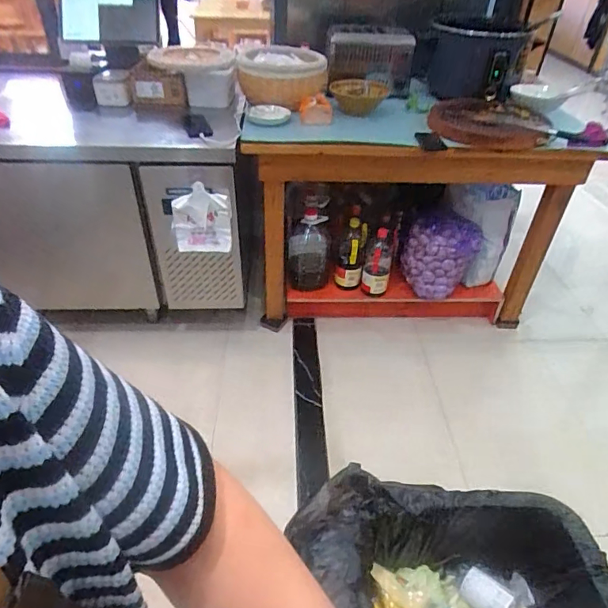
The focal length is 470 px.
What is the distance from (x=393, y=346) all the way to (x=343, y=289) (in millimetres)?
319

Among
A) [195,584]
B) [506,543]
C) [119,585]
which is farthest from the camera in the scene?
[506,543]

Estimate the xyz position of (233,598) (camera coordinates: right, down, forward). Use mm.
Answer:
(-42, 178, 282)

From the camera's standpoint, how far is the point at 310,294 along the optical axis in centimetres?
197.6

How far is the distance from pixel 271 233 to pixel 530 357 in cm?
123.7

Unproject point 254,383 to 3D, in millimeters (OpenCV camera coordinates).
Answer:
(-184, 295, 1732)

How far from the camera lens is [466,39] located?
1.665 meters

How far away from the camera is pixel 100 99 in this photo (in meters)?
1.667

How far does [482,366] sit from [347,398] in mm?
628

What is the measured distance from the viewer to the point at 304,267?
2.007 m

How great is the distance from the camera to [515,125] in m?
1.624

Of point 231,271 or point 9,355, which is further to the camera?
point 231,271

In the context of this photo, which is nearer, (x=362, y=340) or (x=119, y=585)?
(x=119, y=585)

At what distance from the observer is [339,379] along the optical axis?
77.99 inches

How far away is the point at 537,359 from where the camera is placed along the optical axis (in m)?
2.029

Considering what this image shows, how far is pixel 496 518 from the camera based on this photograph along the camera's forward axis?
2.625 ft

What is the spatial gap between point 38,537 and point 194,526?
3.33 inches

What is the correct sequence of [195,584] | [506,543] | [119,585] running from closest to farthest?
[119,585]
[195,584]
[506,543]

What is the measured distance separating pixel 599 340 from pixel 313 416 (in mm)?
1469

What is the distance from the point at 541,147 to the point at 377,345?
37.41 inches

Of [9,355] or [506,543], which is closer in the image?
[9,355]

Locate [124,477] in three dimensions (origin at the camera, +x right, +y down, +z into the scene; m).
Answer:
(-0.092, 0.089, 0.240)

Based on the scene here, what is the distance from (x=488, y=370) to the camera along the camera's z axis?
6.792 feet
